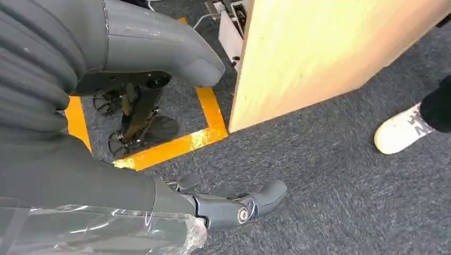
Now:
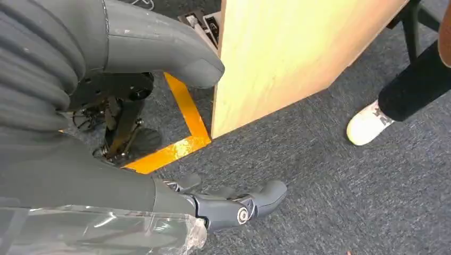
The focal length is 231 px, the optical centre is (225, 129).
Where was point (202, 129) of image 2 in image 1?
[220, 122]
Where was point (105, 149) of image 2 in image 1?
[121, 134]
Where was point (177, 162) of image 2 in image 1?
[191, 153]
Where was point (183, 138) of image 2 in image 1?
[200, 129]
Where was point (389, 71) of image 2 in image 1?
[430, 75]
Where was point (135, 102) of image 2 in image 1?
[153, 90]
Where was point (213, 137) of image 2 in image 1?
[230, 131]
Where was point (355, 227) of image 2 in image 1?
[373, 241]
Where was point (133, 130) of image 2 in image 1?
[150, 117]
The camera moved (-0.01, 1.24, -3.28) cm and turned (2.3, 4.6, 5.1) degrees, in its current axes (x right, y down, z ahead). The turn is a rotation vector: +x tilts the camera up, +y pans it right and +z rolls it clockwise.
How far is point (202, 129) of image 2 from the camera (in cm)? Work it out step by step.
In image 1: (220, 122)
Lens distortion: small
Without the rotation = (220, 122) rotated by (-2.3, -4.6, -5.1) degrees = (201, 133)
Disparity in y = 133 − 129 = 4 px, too small to triangulate
Depth by eye ≈ 88.9 cm
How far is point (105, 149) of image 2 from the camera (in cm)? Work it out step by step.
In image 1: (121, 134)
Lens distortion: small
Without the rotation = (121, 134) rotated by (-2.3, -4.6, -5.1) degrees = (99, 154)
Disparity in x = 99 − 105 = -6 px, too small to triangulate
Depth by eye ≈ 72.9 cm
